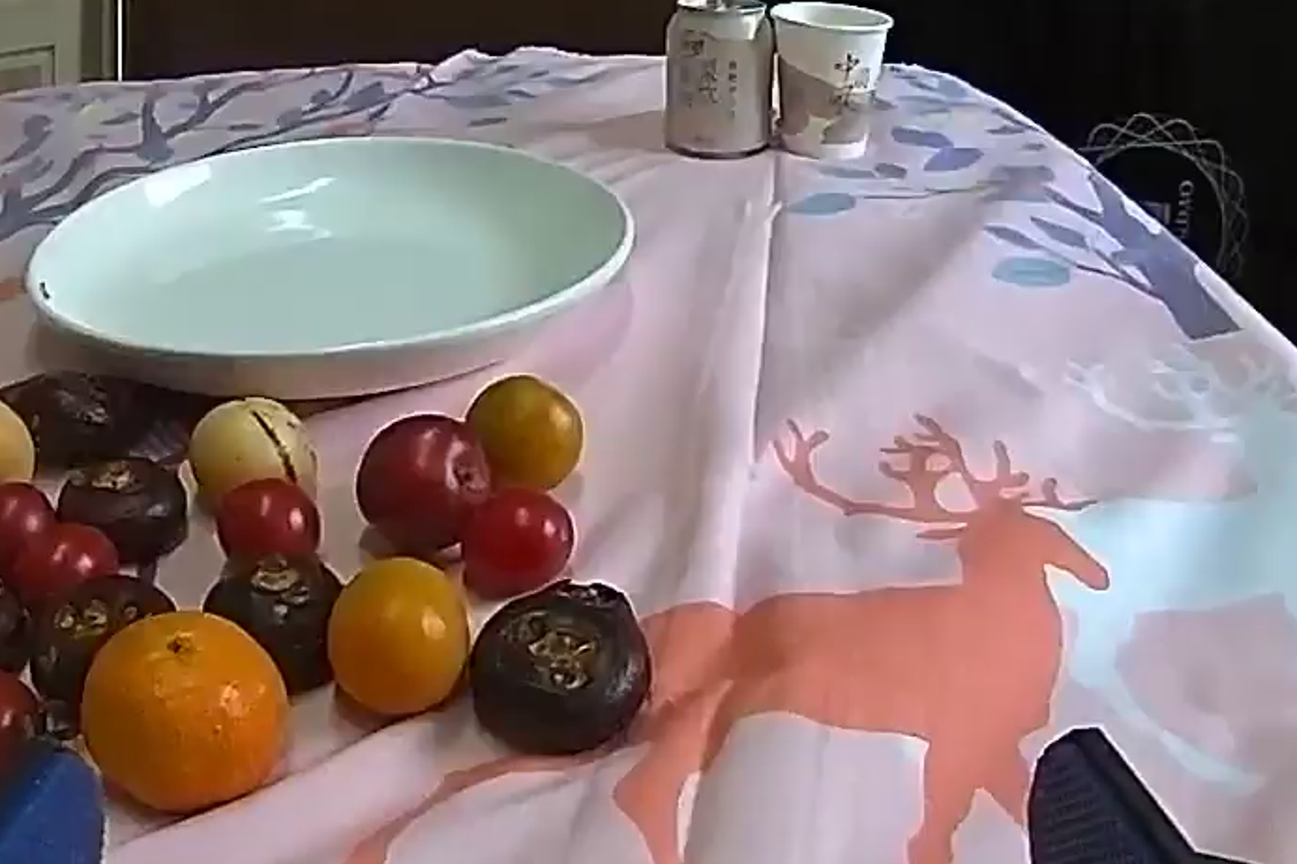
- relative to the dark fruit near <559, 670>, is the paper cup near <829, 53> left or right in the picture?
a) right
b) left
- a
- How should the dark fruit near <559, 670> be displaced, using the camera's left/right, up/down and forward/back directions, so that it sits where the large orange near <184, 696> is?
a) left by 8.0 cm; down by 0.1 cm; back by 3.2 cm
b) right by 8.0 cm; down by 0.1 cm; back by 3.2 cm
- a
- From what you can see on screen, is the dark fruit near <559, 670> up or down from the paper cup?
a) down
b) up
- a
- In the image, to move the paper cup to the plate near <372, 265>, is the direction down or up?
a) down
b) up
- a
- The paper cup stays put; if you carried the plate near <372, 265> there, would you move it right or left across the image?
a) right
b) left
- a
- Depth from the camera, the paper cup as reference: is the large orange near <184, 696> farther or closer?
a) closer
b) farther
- a
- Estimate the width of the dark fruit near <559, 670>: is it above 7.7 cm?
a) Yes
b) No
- b
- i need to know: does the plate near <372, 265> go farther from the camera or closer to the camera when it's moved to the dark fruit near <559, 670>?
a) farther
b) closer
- b
